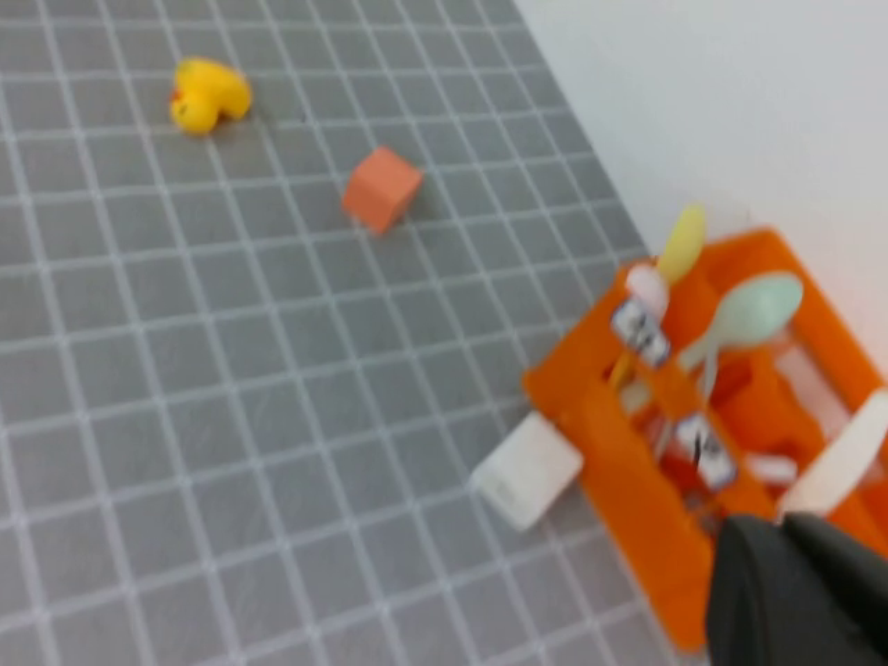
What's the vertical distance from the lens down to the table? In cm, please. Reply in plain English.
It's 44.9 centimetres up.
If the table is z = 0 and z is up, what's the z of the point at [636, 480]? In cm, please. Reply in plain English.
It's 4.6 centimetres up.
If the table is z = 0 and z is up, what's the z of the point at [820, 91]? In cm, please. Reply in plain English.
Its height is 19.6 centimetres.
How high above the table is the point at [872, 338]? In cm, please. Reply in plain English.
Its height is 13.0 centimetres.
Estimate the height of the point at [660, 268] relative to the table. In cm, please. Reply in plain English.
Its height is 11.9 centimetres.
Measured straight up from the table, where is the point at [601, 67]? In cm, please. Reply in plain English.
It's 6.6 centimetres up.
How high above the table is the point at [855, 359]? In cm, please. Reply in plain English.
Its height is 12.1 centimetres.
